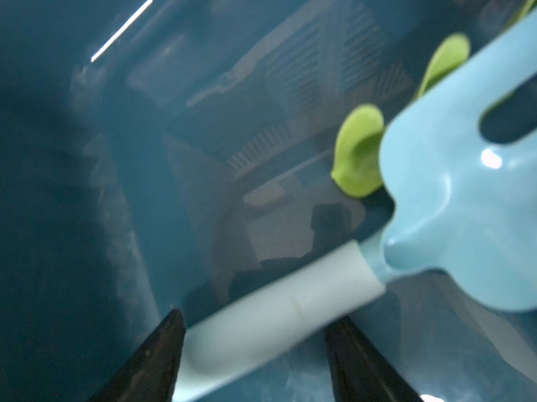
1. As viewed from the wrist camera, by how much is the hand rake @ (x=454, y=216) above or below the gripper's line?
A) down: 2.1 inches
B) up: 2.1 inches
B)
2. Could you tell me the side and height adjustment to line the gripper up with the storage box @ (x=41, y=209)?
A) right: 4.4 inches, down: 1.2 inches
B) left: 4.4 inches, up: 1.2 inches
C) right: 4.4 inches, up: 1.2 inches
D) left: 4.4 inches, down: 1.2 inches
B)
3. My fingers vs the hand rake @ (x=454, y=216): how far apart, left to right?
A) right: 2.4 inches
B) left: 2.4 inches
A)
